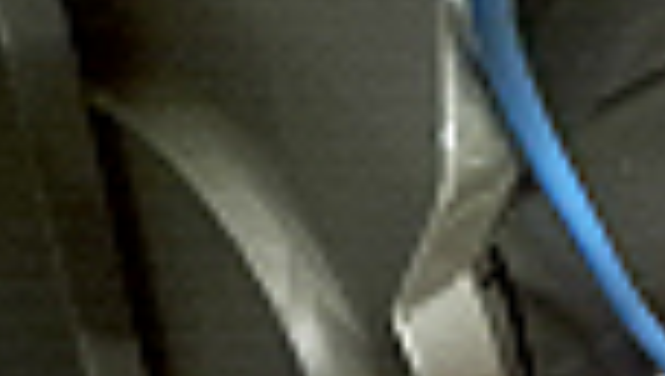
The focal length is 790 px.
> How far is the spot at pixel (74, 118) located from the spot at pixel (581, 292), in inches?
~3 in.
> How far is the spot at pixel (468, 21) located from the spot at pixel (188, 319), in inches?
~3 in.
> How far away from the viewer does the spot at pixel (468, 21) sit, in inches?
~3 in.
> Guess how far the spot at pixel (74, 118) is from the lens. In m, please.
~0.12 m.
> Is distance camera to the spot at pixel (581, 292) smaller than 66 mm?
No.
